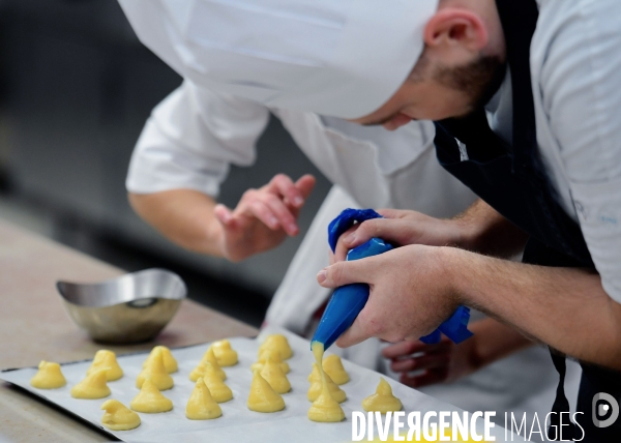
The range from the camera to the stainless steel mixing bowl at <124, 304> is 150 cm.
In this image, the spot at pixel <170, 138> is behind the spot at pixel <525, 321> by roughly 63 cm.
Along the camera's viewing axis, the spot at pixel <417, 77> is 124 cm out.
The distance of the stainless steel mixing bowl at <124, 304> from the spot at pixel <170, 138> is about 44 cm.
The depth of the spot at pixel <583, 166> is 116 cm.
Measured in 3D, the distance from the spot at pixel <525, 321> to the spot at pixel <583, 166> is 18 cm.
